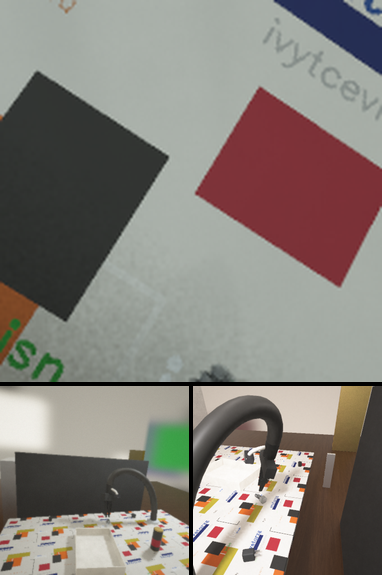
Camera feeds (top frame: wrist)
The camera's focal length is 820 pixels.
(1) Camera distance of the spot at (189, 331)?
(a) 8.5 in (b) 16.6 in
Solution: (a)
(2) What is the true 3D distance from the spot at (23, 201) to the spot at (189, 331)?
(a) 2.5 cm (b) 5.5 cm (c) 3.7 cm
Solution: (b)
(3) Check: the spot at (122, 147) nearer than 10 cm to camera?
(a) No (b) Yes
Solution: (a)
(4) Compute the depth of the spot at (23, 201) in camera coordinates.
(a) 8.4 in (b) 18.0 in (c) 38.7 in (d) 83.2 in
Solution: (a)
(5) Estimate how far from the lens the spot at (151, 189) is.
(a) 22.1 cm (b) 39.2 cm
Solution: (a)
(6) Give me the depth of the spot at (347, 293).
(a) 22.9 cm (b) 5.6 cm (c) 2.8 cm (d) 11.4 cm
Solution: (a)
